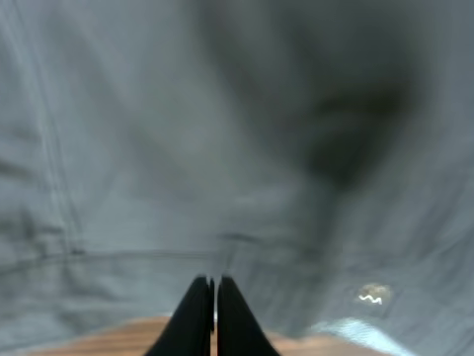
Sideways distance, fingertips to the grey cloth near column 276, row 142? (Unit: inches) right by 1.0
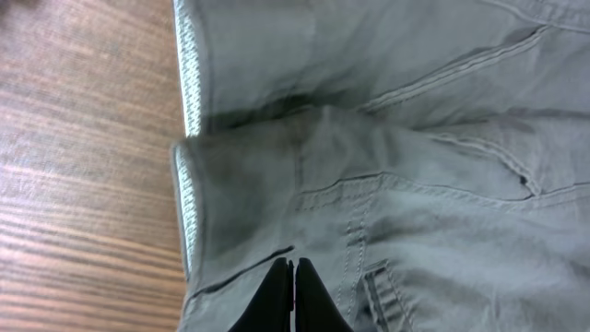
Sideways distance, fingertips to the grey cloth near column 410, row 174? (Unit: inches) right by 2.6
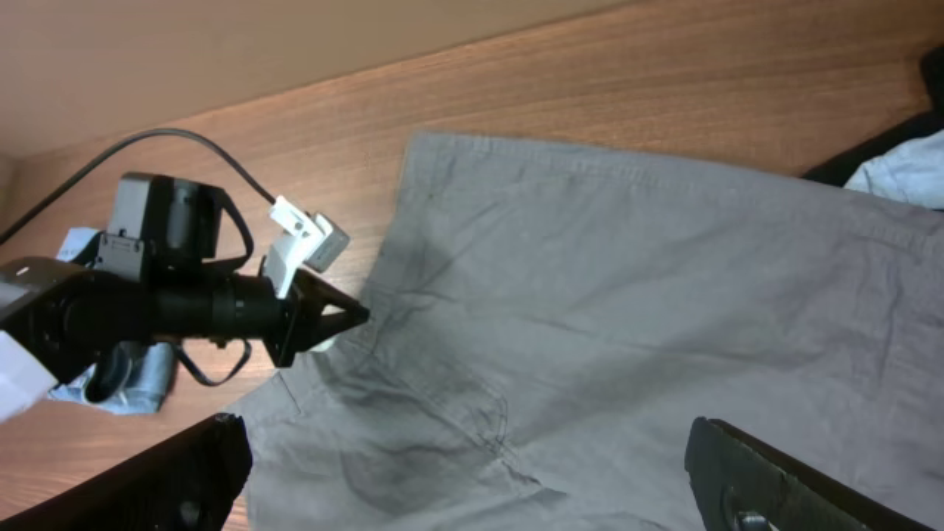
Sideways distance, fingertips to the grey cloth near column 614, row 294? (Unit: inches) right by 5.1
